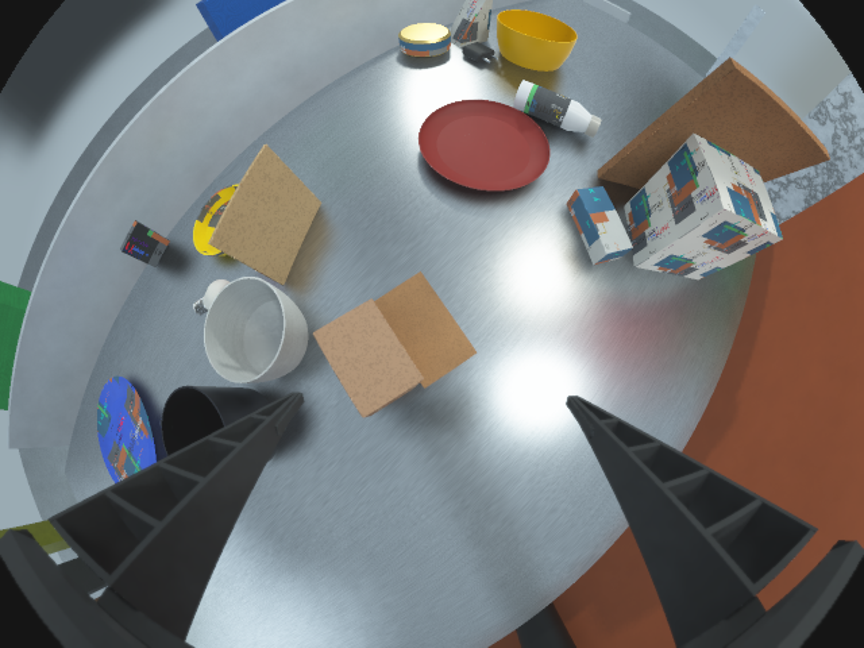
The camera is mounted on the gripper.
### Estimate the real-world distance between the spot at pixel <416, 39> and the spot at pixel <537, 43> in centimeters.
Around 18 centimetres

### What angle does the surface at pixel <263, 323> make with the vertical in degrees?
Around 90°

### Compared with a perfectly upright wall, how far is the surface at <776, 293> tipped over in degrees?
Around 0°

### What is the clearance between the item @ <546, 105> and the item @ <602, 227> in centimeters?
Around 10 centimetres

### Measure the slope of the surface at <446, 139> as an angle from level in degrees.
Around 0°

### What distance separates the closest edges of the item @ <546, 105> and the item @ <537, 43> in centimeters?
Around 9 centimetres

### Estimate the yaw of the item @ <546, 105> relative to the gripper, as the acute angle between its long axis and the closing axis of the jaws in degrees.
Around 25°

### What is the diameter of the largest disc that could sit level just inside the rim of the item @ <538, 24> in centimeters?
Around 13 centimetres

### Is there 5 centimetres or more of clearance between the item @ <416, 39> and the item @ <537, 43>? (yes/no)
Yes

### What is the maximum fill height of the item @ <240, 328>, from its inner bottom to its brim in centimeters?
Around 6 centimetres

